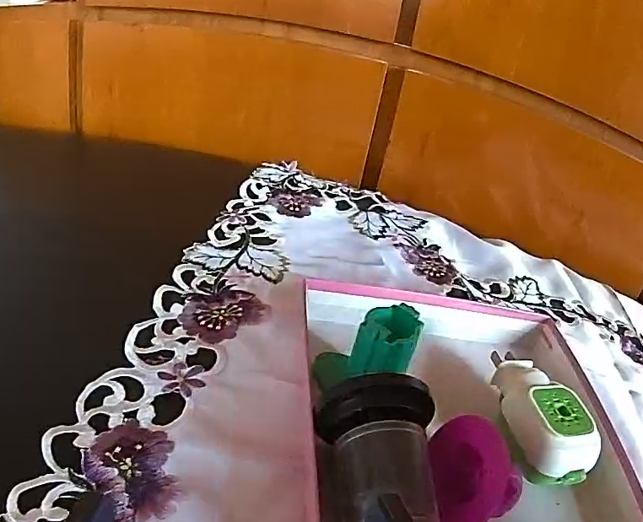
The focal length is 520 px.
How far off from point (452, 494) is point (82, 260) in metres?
0.303

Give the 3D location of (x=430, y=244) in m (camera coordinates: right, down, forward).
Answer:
(0.103, -0.018, 0.486)

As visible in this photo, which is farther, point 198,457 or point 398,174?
point 398,174

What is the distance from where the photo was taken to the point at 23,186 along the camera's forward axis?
458mm

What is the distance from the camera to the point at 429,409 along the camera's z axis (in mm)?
228

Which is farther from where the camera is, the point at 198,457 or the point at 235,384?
the point at 235,384

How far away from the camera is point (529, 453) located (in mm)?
241

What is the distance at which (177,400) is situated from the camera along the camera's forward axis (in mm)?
263

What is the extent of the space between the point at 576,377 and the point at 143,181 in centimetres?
42.2

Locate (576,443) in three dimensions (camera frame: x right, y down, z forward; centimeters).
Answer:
(13.7, 8.7, 23.5)

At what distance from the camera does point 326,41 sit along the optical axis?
1.766 ft

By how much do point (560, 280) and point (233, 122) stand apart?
402 millimetres

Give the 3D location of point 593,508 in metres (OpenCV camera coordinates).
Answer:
(0.166, 0.132, 0.248)

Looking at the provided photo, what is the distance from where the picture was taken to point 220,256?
15.45 inches

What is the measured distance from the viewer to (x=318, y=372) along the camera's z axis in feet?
0.948

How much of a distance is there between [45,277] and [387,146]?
389 millimetres

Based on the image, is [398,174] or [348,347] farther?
[398,174]

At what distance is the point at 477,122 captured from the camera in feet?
1.782

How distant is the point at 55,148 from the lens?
0.551 meters

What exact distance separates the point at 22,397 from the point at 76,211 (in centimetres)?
22.8

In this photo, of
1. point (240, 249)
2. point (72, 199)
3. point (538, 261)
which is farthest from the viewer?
point (538, 261)

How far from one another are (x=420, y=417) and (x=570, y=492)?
0.125 metres

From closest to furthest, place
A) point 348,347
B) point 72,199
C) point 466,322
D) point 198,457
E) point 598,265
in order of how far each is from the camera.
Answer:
point 198,457
point 348,347
point 466,322
point 72,199
point 598,265
